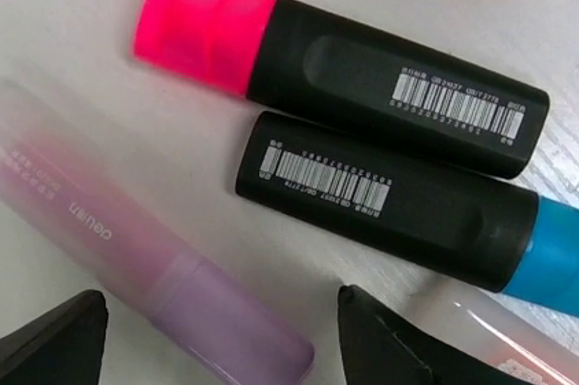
Question: For the pale purple pen at (x=128, y=240) to end up at the pink-capped black highlighter at (x=334, y=69), does it shift right or left?
Answer: right

Question: Would the blue-capped black highlighter at (x=443, y=219) be too far away for the gripper fingertips to reach if they can move at most 1.6 inches in a straight line? (Y/N)
Answer: Y

Question: The pale purple pen at (x=128, y=240) won't move. To reach it, does the pink-capped black highlighter at (x=334, y=69) go up or down in the image?
Answer: down

Question: Would the fingertips end up beyond the pink-capped black highlighter at (x=334, y=69) if the gripper moved forward exactly 3 inches? (Y/N)
Answer: Y

